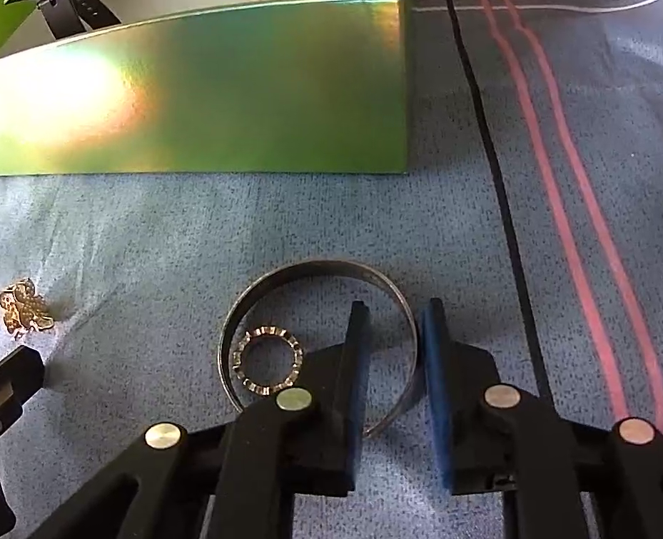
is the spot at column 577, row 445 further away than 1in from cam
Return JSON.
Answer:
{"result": true}
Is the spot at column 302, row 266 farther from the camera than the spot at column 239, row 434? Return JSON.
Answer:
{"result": true}
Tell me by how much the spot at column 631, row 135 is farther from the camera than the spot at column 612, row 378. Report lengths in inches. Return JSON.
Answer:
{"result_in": 1.5}
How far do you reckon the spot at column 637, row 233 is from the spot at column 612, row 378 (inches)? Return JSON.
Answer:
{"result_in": 2.2}
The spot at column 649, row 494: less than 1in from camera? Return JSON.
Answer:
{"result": false}
